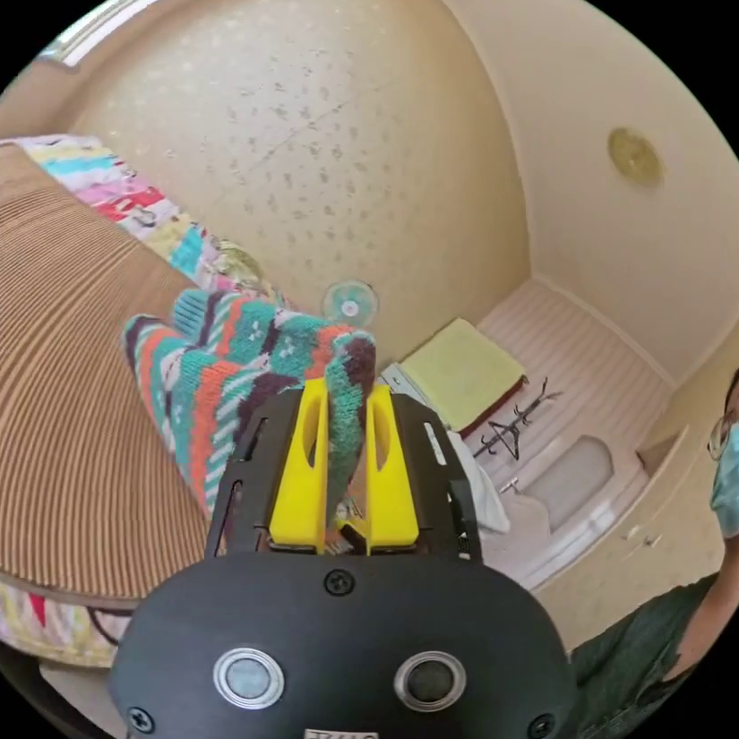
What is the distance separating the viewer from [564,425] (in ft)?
8.58

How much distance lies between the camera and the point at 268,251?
71.28 inches

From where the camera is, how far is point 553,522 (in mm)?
2159

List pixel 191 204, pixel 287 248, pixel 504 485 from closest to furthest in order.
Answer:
pixel 191 204
pixel 287 248
pixel 504 485

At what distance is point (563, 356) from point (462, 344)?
1.54 metres

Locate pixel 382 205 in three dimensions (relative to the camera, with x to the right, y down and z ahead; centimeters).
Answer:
(14.1, -149.2, 203.9)

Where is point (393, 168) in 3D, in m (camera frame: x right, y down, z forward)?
(0.243, -1.787, 1.850)

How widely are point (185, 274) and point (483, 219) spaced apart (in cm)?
313.6

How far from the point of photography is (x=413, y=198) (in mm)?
2112

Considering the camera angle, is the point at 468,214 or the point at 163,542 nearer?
the point at 163,542

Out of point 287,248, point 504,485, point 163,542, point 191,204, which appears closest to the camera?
point 163,542

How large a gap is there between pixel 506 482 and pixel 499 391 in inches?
43.80

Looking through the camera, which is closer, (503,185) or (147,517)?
(147,517)

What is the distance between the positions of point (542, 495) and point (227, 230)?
411.0 cm

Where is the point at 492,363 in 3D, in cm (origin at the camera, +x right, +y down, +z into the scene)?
(158.3, -9.7, 305.3)

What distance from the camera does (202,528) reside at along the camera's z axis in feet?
0.95

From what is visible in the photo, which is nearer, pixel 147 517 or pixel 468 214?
pixel 147 517

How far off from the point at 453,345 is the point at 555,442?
6.094 ft

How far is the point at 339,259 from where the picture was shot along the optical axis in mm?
2164

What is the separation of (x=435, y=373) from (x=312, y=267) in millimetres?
2050

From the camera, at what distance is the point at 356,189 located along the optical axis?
1841 millimetres

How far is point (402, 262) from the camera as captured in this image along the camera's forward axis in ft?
8.26

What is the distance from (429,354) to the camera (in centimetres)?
344.8
